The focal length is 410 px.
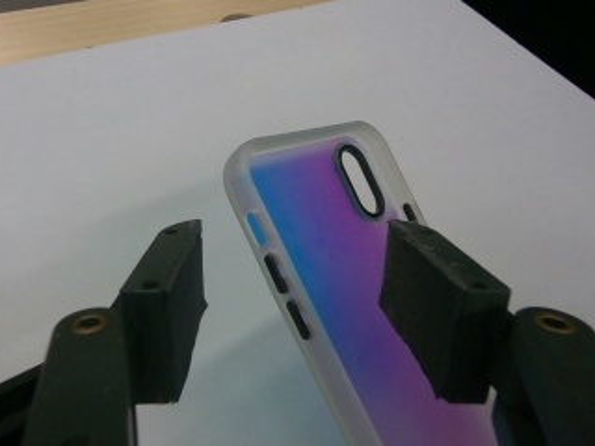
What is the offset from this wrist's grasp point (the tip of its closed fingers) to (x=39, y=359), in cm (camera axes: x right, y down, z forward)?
(-11.7, 5.6, 6.0)

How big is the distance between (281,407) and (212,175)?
14.2 cm

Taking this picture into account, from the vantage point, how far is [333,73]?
33.9 cm

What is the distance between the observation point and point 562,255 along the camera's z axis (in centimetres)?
28.9

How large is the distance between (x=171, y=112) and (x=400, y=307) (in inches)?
9.09

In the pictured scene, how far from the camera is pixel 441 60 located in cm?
38.4

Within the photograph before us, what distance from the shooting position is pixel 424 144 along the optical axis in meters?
0.32

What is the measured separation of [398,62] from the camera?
0.37 metres

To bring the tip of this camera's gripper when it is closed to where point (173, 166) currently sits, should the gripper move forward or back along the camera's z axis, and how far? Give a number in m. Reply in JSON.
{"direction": "forward", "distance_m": 0.137}

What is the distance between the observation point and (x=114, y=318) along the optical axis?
6.7 cm

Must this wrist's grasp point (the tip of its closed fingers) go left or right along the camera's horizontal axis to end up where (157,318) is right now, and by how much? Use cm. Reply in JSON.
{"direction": "left", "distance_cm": 2.5}

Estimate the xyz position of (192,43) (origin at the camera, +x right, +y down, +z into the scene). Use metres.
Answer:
(-0.085, -0.145, 0.318)

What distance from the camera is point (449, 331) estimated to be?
0.252ft

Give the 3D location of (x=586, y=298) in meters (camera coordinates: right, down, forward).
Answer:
(0.184, 0.048, 0.275)

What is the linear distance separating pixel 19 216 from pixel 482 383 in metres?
0.23

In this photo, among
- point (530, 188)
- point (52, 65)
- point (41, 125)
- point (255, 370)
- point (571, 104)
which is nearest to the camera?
point (255, 370)

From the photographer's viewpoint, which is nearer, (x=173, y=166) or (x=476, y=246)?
(x=173, y=166)

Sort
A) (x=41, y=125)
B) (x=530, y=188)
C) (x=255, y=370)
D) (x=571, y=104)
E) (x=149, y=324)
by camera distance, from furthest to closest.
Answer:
1. (x=571, y=104)
2. (x=530, y=188)
3. (x=41, y=125)
4. (x=255, y=370)
5. (x=149, y=324)

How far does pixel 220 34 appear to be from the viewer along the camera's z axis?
332 mm

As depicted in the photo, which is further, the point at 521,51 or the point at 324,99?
the point at 521,51

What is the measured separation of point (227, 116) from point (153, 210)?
3.74 inches

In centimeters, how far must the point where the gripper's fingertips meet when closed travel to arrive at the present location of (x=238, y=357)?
10.7

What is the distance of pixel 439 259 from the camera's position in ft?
0.28

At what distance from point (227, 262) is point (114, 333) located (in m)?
0.16

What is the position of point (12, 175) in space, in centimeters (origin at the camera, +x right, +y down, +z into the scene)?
(-16.5, -2.8, 21.9)

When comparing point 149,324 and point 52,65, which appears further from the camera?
point 52,65

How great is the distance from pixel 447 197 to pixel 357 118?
0.09 metres
